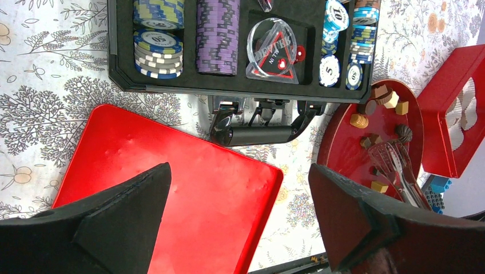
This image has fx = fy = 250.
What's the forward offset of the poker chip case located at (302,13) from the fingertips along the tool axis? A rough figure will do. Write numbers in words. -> twenty centimetres
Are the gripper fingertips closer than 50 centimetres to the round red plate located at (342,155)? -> yes
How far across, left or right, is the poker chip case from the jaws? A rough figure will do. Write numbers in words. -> right seven centimetres
